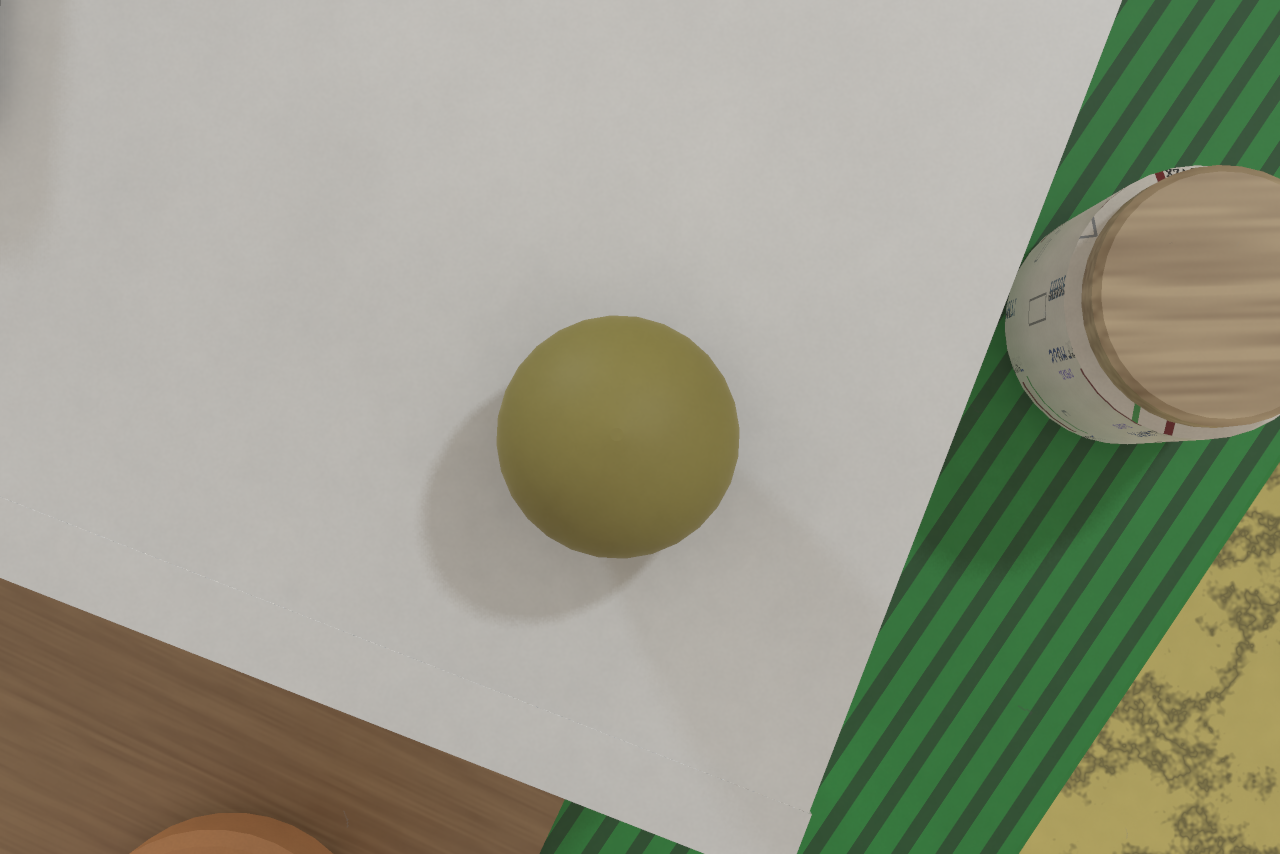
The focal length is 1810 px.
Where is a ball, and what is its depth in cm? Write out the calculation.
Position in the image: (618, 437)
Opposite edges: (502, 404), (733, 469)
Apparent size = √((733 - 502)² + (469 - 404)²) = 240 px
Actual size ≈ 3.8 cm
Depth = focal length · actual size / apparent size = 1810 · 3.8 / 240 = 28.7 cm
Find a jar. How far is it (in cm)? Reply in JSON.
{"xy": [1156, 310], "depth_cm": 46.7}
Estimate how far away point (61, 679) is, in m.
0.568
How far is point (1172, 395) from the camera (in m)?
0.467
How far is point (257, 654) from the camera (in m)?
0.315
